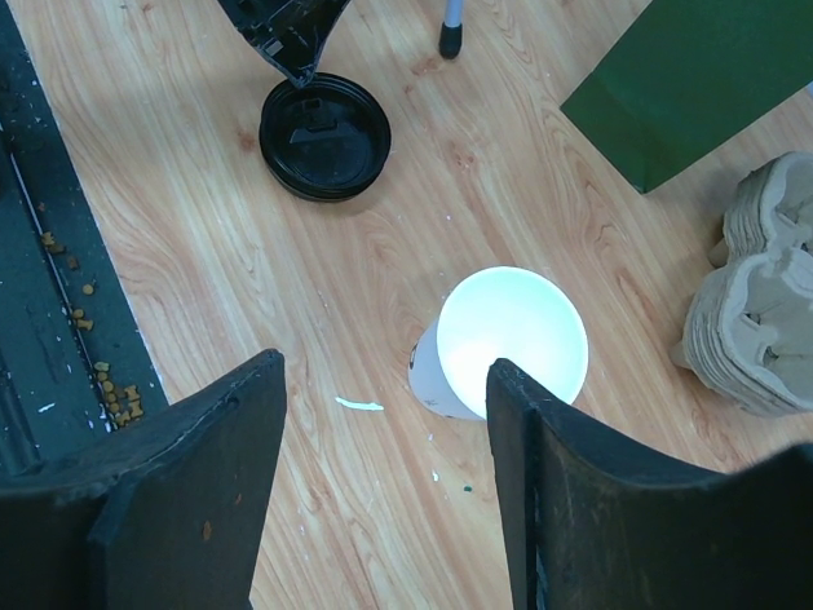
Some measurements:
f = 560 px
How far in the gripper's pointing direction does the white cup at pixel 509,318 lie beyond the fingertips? 10.4 centimeters from the fingertips.
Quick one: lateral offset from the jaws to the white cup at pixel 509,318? 6.2 centimeters to the right to line up with the white cup at pixel 509,318.
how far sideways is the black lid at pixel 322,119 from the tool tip That's 5.7 centimeters to the left.
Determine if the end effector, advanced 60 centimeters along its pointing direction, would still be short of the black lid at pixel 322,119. no
